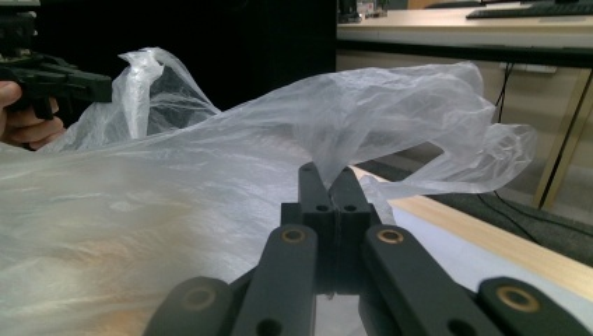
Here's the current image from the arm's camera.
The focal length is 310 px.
(1) How far away from the viewer does the spot at pixel (486, 258) sit?
Solution: That's 346 millimetres.
(2) Which one is more in the foreground, the spot at pixel (553, 282) or the spot at pixel (518, 66)?
Solution: Looks like the spot at pixel (553, 282).
(3) Tell me how far into the scene the spot at pixel (60, 62) sits, measured from the camera.
Solution: Estimated at 328 millimetres.
